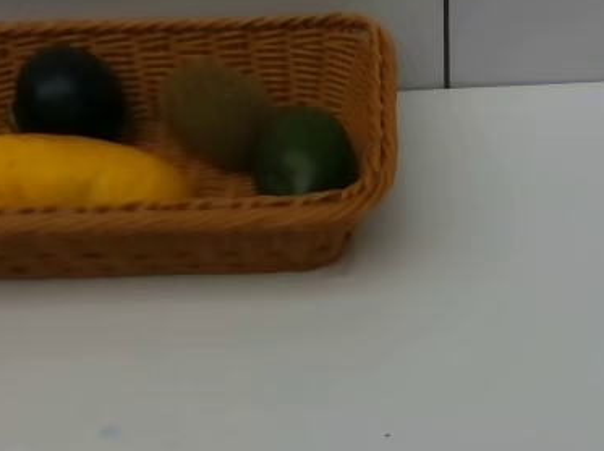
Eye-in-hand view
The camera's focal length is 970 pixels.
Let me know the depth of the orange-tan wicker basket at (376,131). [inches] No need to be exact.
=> 20
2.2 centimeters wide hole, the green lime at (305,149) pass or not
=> no
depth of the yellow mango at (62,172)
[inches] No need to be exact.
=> 19
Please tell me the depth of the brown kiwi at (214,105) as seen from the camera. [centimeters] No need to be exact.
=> 55
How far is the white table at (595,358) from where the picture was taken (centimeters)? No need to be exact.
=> 47
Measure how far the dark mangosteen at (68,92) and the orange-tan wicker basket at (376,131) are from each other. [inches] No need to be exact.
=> 7
